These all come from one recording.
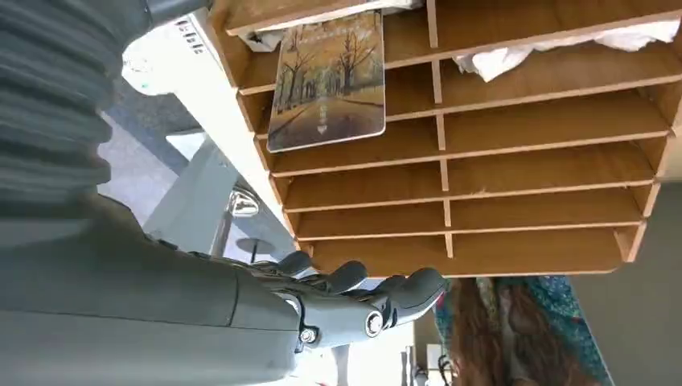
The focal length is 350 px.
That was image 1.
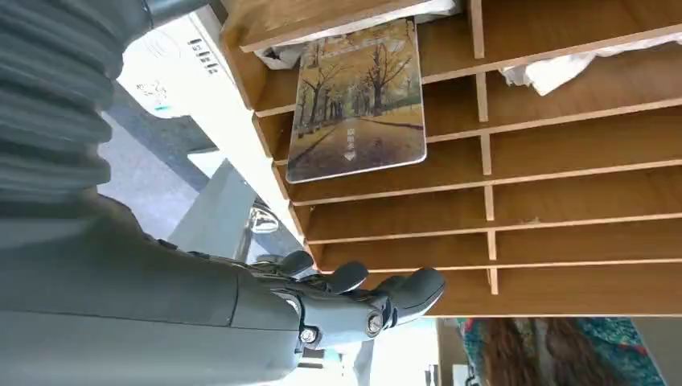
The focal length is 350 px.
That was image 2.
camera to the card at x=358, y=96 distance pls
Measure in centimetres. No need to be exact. Around 14 centimetres
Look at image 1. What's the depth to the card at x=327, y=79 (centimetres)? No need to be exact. Around 16 centimetres
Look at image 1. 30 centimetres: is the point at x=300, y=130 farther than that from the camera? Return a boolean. False
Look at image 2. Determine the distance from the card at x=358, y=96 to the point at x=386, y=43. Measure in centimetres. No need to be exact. Around 3 centimetres
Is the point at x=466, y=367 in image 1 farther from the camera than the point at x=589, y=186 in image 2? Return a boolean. True
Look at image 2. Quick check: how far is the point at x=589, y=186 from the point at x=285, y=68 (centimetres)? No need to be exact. Around 15 centimetres
